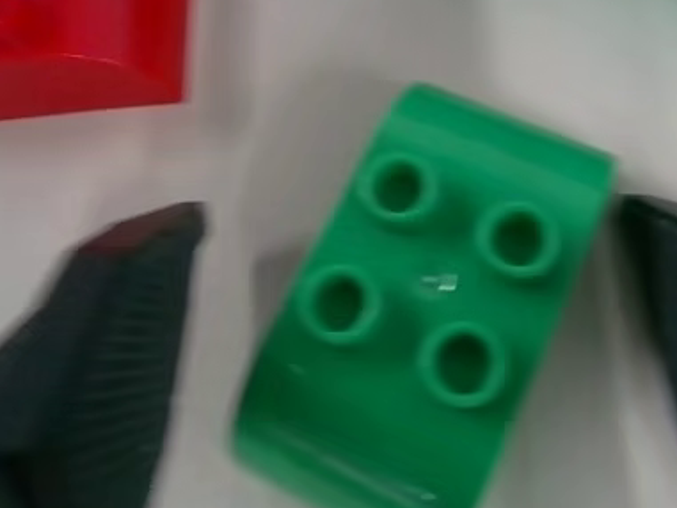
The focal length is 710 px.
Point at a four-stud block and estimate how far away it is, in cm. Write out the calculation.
Location: (427, 327)
Endpoints: (301, 266), (536, 371)
Size in pixels = sqrt((536 - 301)^2 + (371 - 266)^2) = 257 px
True size ≈ 3.1 cm
Depth = focal length * true size / size in pixels = 710 * 3.1 / 257 = 8.6 cm
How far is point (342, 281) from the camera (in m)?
0.09
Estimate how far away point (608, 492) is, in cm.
8.9
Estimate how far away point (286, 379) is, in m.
0.08
